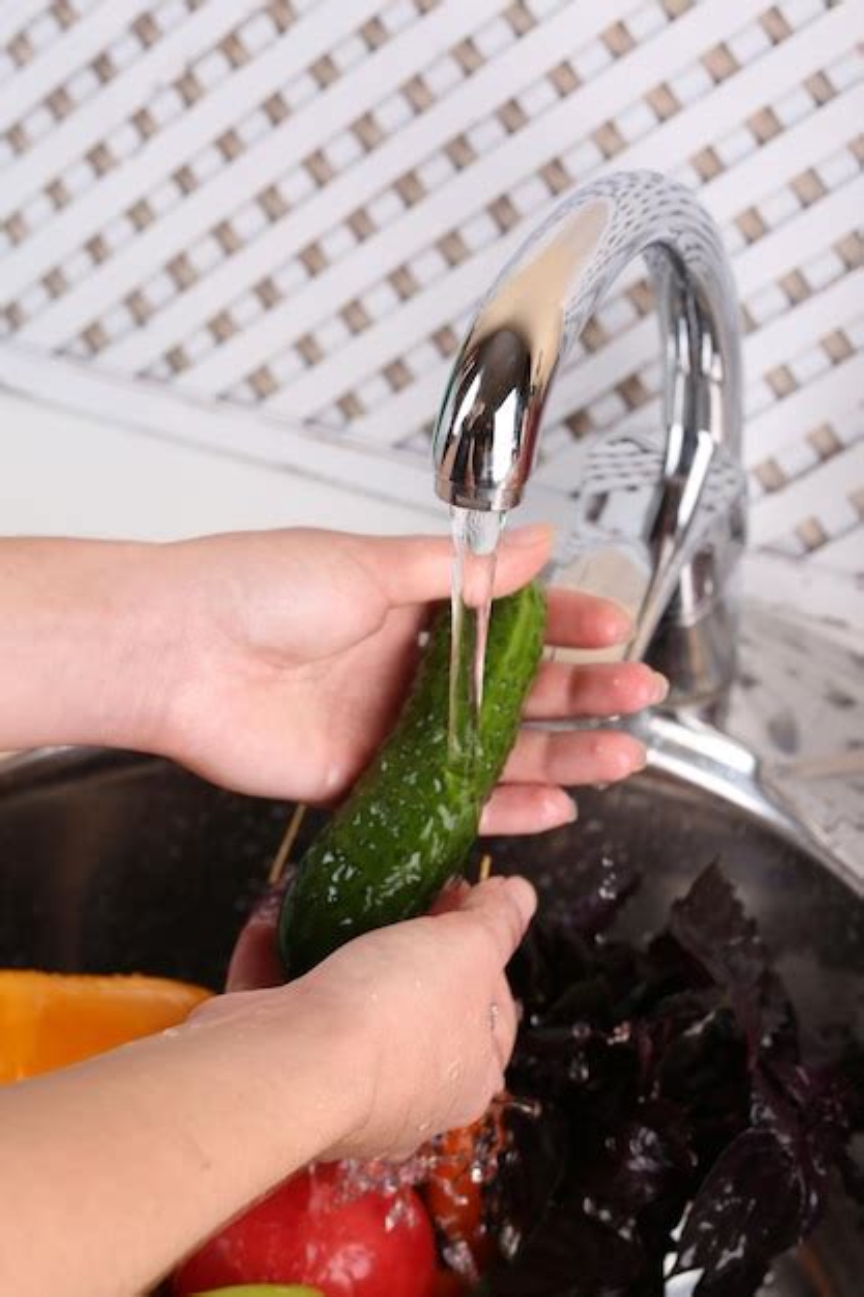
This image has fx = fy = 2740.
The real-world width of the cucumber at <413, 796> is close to 4.2 centimetres.
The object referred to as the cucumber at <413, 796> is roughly 15.4 centimetres long.
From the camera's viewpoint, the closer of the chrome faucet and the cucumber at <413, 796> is the cucumber.
